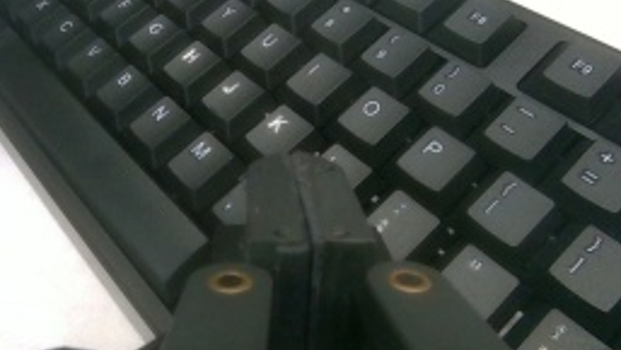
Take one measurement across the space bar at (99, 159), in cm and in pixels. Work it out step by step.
Real size ≈ 1.7 cm
Endpoints: (70, 185), (118, 144)
Size in pixels = √((118 - 70)² + (185 - 144)²) = 63 px
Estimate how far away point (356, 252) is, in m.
0.073
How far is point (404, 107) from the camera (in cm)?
12.9
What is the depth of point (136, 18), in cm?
17.1
